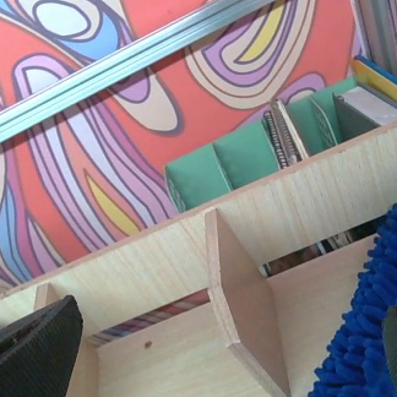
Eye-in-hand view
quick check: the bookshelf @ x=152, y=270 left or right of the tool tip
Left
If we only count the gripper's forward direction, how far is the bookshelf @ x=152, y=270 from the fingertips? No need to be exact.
Around 20 centimeters
